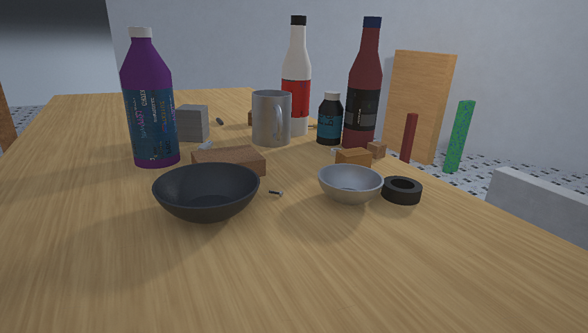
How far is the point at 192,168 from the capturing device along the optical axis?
41.2 centimetres

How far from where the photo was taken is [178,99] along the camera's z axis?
3.126 ft

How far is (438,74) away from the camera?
2415 millimetres

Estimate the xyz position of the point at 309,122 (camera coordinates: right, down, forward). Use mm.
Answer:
(38, -108, 773)

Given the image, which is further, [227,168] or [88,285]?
[227,168]

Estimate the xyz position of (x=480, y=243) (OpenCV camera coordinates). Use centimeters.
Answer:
(20.3, 8.4, 34.5)

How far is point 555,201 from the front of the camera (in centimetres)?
135.3

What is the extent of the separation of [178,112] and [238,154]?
18.4 centimetres

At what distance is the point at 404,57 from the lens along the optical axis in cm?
268.2

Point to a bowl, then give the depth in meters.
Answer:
(350,182), 0.450 meters

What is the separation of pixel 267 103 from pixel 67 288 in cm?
39.5

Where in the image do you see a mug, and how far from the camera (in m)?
(268,118), 0.575 m

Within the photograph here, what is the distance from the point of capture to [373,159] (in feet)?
1.84

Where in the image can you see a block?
[354,157]

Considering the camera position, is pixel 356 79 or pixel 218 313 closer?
pixel 218 313

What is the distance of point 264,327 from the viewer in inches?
9.33

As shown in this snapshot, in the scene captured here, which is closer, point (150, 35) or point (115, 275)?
point (115, 275)

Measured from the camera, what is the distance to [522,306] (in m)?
0.27

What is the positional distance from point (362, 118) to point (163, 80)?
333mm

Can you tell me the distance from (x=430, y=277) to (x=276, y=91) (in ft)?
1.47
